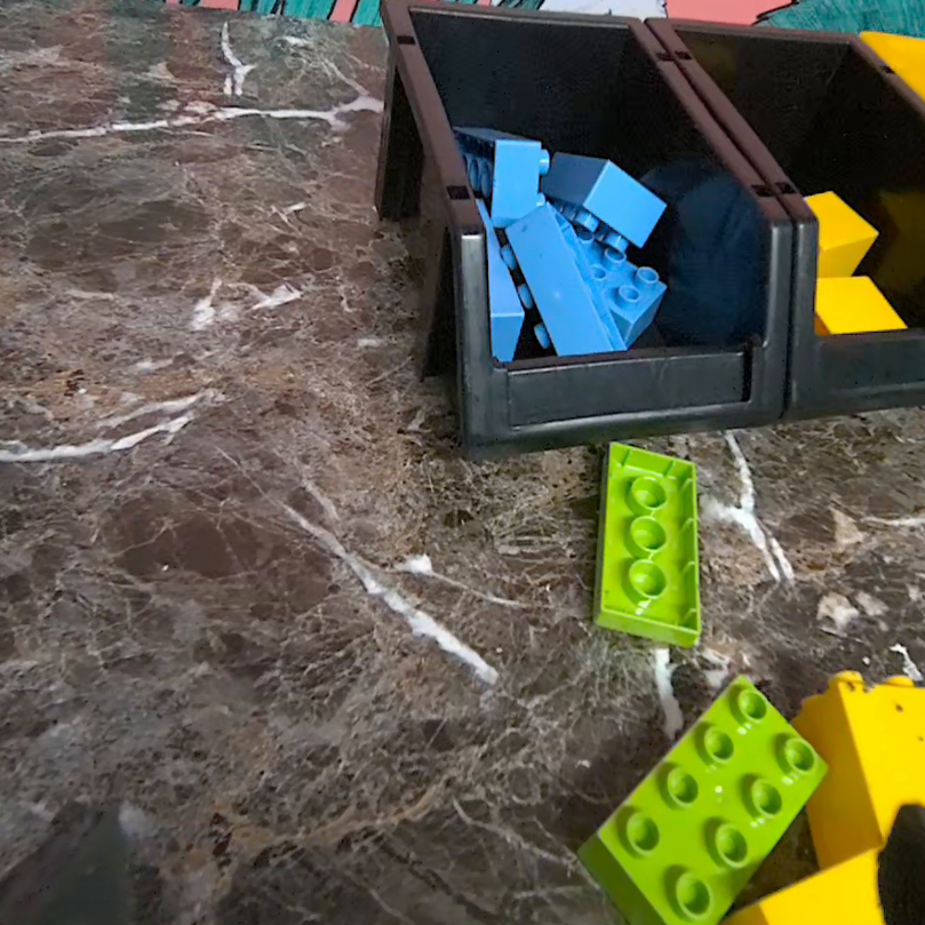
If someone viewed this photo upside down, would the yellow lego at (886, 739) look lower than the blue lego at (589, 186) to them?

no

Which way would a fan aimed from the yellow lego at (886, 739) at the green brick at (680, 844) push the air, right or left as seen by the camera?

left

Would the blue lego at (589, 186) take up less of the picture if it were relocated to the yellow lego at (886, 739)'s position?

no

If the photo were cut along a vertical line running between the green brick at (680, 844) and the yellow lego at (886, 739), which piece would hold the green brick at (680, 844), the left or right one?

left

